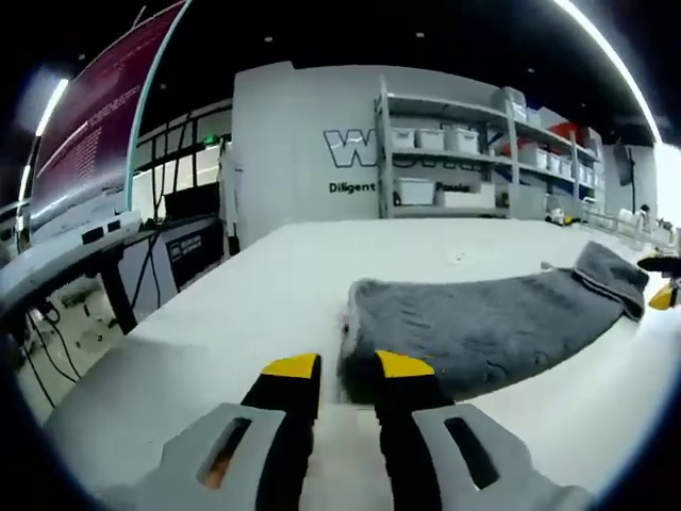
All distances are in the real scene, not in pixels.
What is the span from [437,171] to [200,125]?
3643 millimetres

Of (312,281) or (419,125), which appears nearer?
(312,281)

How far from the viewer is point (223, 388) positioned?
0.435 feet

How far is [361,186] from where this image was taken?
253.4 centimetres

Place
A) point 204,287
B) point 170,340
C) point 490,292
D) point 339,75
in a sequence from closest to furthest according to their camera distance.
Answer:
1. point 170,340
2. point 490,292
3. point 204,287
4. point 339,75

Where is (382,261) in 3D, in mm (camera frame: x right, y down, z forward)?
(69, 12, 415)

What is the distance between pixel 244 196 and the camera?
2.355 metres

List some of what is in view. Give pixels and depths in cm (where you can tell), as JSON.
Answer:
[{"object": "white table", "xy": [267, 289], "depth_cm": 31.5}, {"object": "grey towel", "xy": [490, 325], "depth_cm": 17.4}, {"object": "large screen", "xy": [97, 128]}]

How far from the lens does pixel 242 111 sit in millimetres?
2088

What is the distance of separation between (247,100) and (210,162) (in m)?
1.285

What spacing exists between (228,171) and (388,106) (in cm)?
183.0

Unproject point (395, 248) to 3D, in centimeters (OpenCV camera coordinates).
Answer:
(11.1, -1.4, 49.4)

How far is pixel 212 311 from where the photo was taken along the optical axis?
0.815 ft

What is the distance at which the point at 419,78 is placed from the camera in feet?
7.070

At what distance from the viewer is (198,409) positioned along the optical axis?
107 millimetres

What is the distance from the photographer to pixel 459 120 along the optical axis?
7.513 feet

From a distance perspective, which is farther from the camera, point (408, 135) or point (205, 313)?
point (408, 135)

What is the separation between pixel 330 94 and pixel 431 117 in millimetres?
1271
